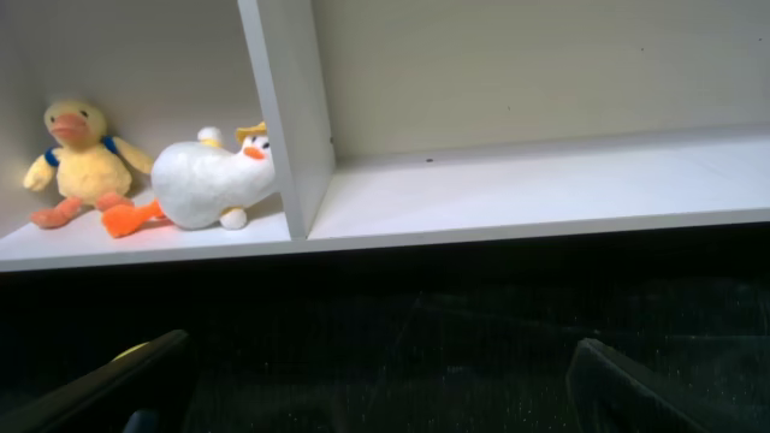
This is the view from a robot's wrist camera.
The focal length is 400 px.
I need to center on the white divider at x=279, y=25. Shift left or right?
left
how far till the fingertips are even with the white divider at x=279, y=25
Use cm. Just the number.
24.9
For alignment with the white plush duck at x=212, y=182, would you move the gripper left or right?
left
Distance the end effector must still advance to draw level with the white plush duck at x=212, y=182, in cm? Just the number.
22.4
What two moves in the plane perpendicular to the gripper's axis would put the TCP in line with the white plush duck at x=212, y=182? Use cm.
left: 14.5; down: 5.2
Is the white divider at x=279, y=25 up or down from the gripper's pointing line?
up
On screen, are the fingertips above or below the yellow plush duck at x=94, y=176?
Below.
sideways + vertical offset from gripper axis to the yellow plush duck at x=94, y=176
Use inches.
left: 11.8; down: 3.0
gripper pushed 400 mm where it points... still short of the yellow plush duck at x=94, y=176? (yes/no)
No.
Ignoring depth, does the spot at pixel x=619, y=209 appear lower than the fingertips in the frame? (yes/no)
No.
